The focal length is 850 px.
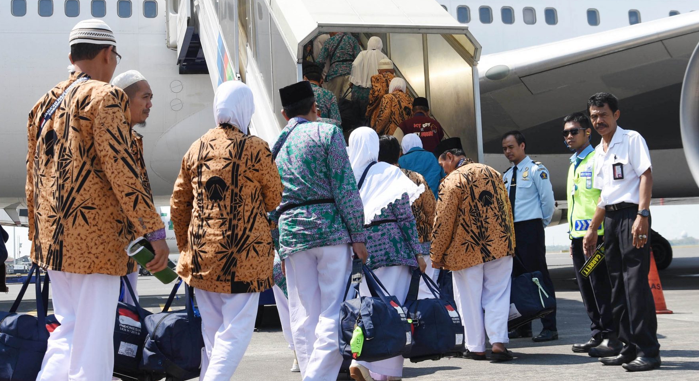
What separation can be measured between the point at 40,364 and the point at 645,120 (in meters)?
8.77

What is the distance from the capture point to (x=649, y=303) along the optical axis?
4.32 meters

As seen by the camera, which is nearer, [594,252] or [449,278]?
[594,252]

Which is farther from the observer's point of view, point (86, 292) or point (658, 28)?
point (658, 28)

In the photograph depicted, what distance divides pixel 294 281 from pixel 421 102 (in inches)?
114

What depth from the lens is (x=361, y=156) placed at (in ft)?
14.4

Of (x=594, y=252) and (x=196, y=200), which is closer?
(x=196, y=200)

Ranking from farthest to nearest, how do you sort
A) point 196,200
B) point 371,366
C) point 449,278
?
point 449,278, point 371,366, point 196,200

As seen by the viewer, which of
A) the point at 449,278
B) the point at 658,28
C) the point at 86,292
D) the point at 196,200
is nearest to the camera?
the point at 86,292

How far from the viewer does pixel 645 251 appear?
4361 millimetres

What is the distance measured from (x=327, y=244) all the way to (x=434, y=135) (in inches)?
112

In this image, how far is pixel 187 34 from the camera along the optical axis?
28.5 feet

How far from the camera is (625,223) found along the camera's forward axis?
173 inches

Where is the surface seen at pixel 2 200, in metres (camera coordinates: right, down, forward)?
(-4.26, 0.13, 10.22)

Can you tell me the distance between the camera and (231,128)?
346 cm

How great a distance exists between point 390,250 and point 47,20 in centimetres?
610

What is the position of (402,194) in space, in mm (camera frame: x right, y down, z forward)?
(262, 21, 4303)

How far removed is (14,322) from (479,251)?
2696mm

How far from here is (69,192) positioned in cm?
286

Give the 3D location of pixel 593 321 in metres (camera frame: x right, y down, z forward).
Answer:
(1.37, 0.74, 4.95)

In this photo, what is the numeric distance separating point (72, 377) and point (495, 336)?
8.87ft

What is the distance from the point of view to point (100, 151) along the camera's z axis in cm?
280

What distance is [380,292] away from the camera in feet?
13.2
